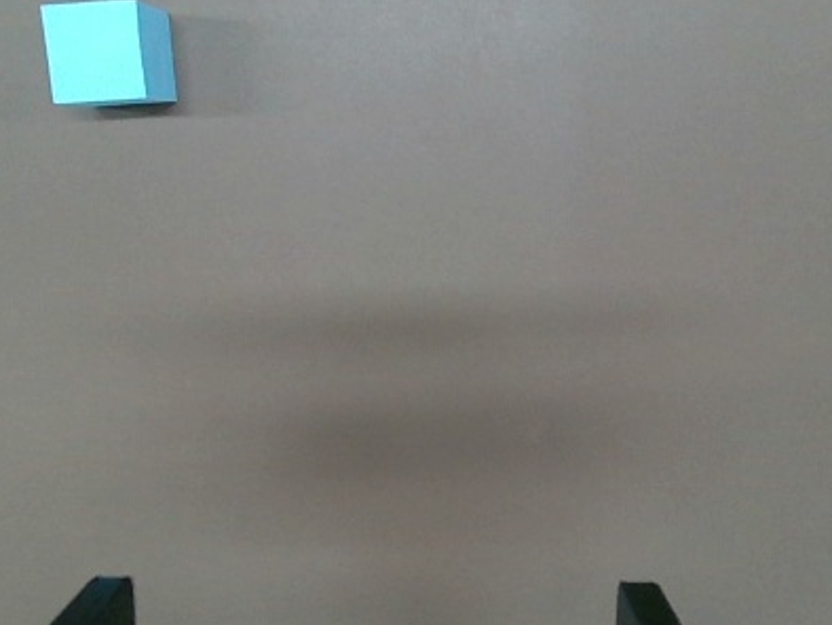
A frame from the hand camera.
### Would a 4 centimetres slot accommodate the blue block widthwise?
no

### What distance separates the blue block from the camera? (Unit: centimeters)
49.8

